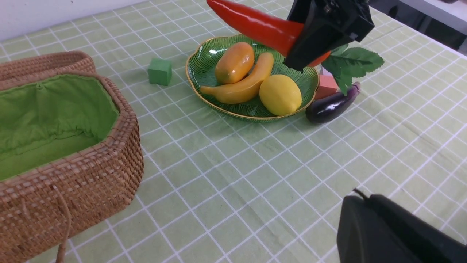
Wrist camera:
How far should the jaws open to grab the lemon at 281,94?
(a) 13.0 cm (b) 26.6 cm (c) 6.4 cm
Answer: c
